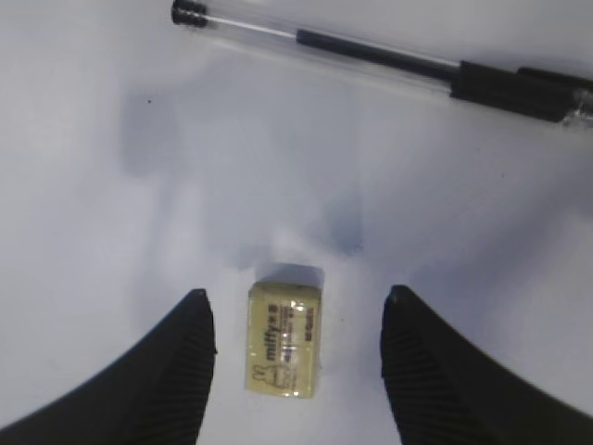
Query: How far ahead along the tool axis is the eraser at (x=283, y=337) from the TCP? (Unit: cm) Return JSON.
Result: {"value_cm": 0.9}
